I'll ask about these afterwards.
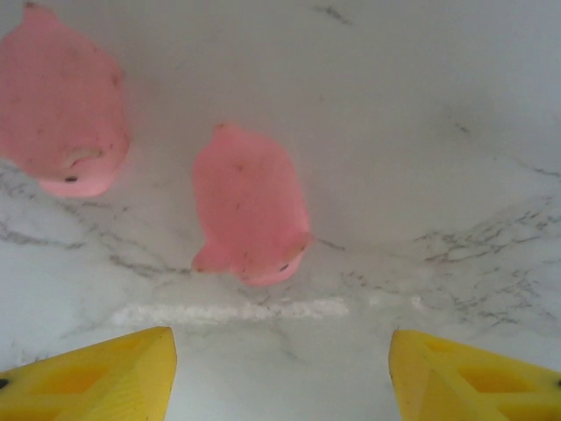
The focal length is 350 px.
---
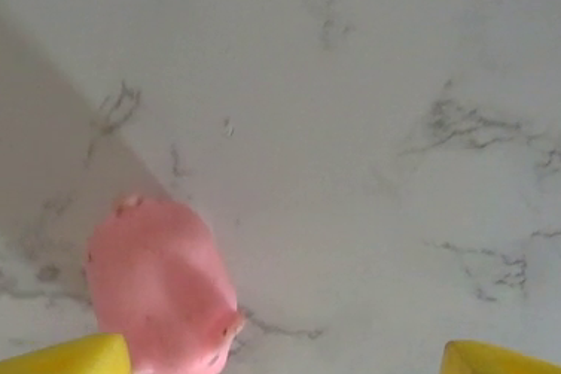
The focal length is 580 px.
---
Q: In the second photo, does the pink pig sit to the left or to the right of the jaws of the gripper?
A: left
